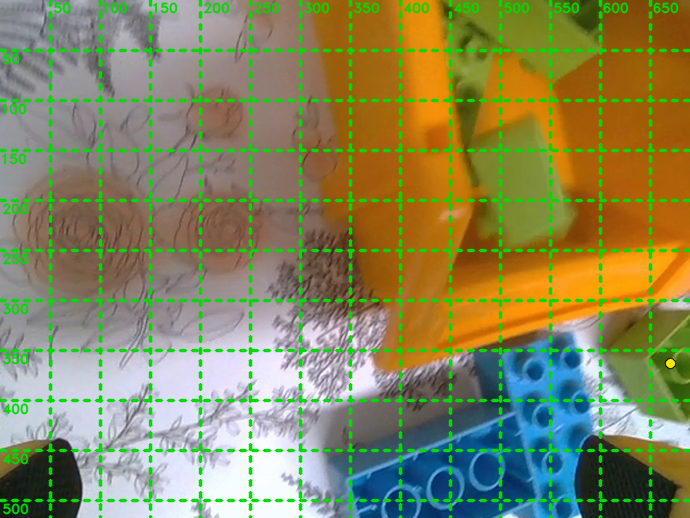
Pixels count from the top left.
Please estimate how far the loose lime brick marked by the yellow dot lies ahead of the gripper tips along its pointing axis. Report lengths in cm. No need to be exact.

9

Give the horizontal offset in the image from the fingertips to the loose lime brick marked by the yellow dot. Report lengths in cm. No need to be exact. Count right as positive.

13

